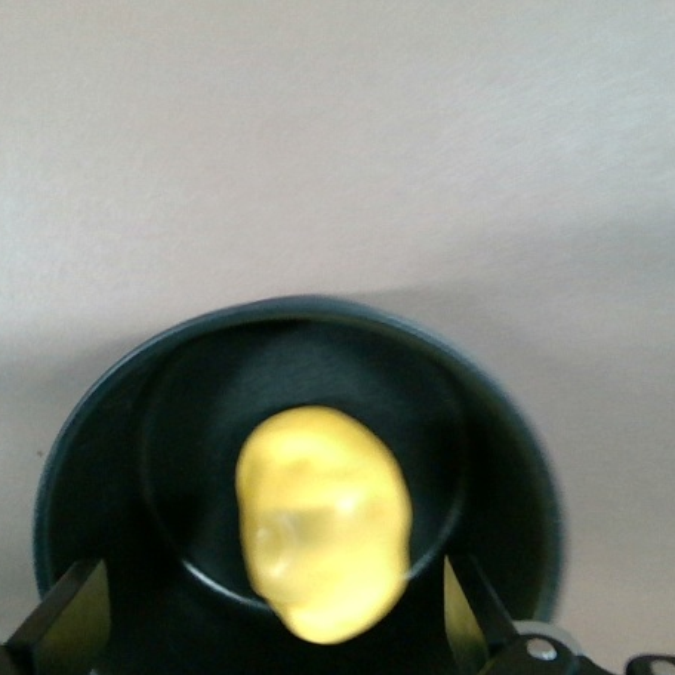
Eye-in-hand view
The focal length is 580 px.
width of the yellow potato - 6.6 cm.
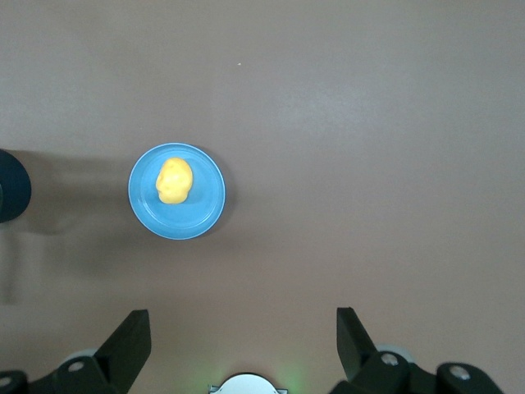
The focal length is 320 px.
width of the potato - 6.6 cm.
